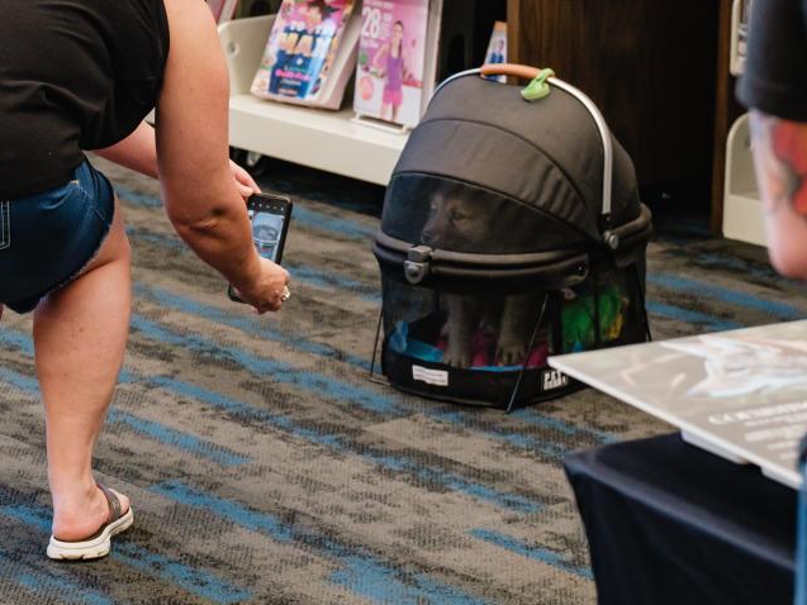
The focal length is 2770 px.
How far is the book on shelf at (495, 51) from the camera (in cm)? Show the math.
Opposite edges: (504, 22), (499, 81)
Real size ≈ 13.8 cm
Apparent size = √((504 − 499)² + (81 − 22)²) = 59 px
Distance from the camera = focal length × real size ÷ apparent size = 2770 × 13.8 ÷ 59 = 647.9 cm
